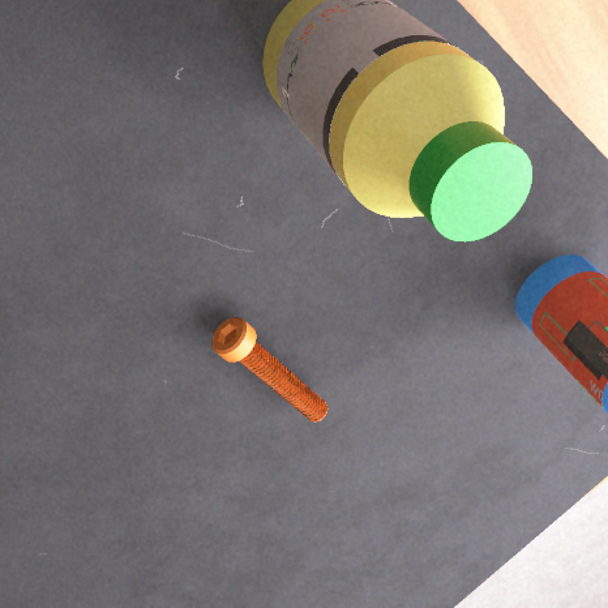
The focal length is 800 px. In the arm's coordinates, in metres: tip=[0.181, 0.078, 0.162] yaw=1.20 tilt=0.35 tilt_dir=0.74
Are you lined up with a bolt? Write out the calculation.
Bolt: at (266, 367)
Where the gripper would land: (104, 52)
Gap right in the picture ≈ 0.057 m
Gap up in the picture ≈ -0.144 m
Picture right, in the arm's axes = (cos(yaw), sin(yaw)) = (cos(1.20), sin(1.20)) = (0.362, 0.932)
Picture up, in the arm's axes = (-sin(yaw), cos(yaw)) = (-0.932, 0.362)
Move = gap right × picture right + gap up × picture up = 0.057 × (0.362, 0.932) + (-0.144) × (-0.932, 0.362) = (0.155, 0.001) m
New position = tip + move = (0.181, 0.078) + (0.155, 0.001) = (0.336, 0.079) m
Length of the move = √(0.155² + 0.001²) = 0.155 m
Lined up (within 0.02 m)? 0.155 ≥ 0.02, so no
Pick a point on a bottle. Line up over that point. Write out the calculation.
Bottle: at (395, 111)
Where the gripper would land: (104, 52)
Gap right in the picture ≈ 0.067 m
Gap up in the picture ≈ 0.007 m (measured in the arm's xy plane; from this camera angle, the point appears below the landing spot)
Picture right, in the arm's axes = (cos(yaw), sin(yaw)) = (cos(1.20), sin(1.20)) = (0.362, 0.932)
Picture up, in the arm's axes = (-sin(yaw), cos(yaw)) = (-0.932, 0.362)
Move = gap right × picture right + gap up × picture up = 0.067 × (0.362, 0.932) + 0.007 × (-0.932, 0.362) = (0.018, 0.065) m
New position = tip + move = (0.181, 0.078) + (0.018, 0.065) = (0.199, 0.143) m
Length of the move = √(0.018² + 0.065²) = 0.067 m
Lined up before the move (within 0.02 m)? 0.067 ≥ 0.02, so no
